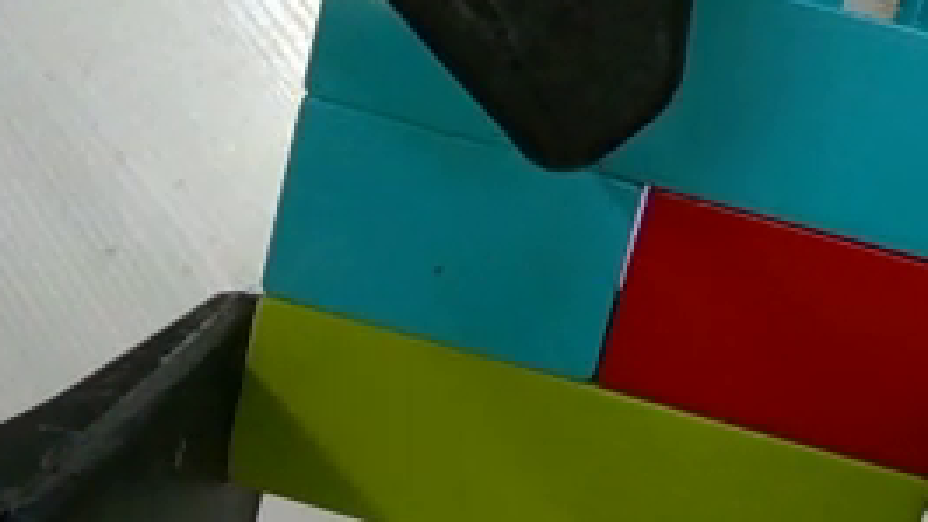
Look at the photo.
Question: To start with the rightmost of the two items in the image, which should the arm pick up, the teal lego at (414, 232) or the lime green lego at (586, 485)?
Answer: the lime green lego

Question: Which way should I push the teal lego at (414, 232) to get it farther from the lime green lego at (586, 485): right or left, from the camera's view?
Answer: left

